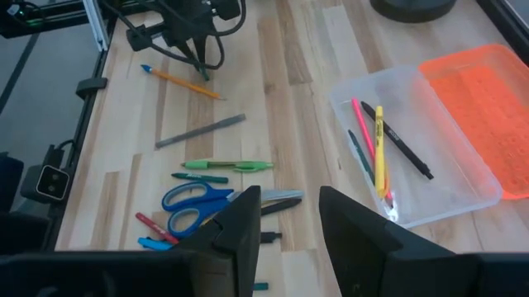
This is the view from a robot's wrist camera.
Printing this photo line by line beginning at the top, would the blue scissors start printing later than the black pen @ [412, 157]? yes
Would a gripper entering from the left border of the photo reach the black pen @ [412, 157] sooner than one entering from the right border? no
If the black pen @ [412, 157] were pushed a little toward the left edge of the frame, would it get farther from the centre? no
